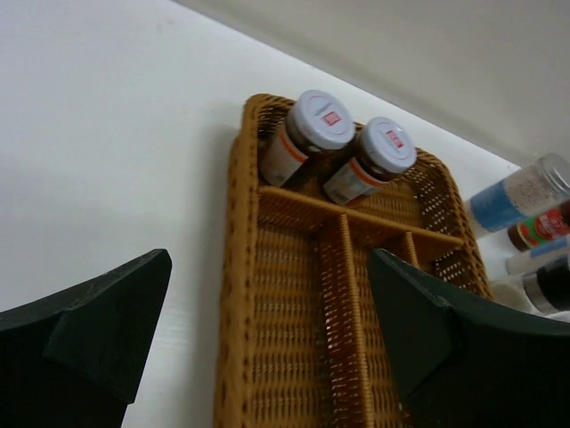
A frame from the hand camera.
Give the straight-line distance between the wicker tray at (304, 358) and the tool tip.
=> 0.185 metres
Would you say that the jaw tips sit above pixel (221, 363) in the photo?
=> Yes
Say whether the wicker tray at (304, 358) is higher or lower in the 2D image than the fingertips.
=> Lower
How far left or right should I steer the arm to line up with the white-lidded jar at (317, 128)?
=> Right 0.039 metres
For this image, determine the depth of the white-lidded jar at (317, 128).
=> 0.304 metres
